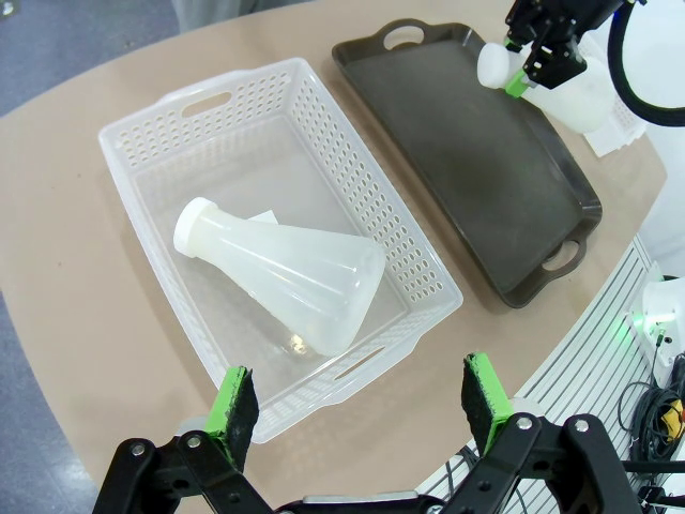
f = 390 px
depth of the point at [44, 215]: 309 millimeters
shallower of the point at [100, 139] and the point at [348, 27]: the point at [100, 139]
sensor-to-point at [271, 106] distance: 393 millimeters
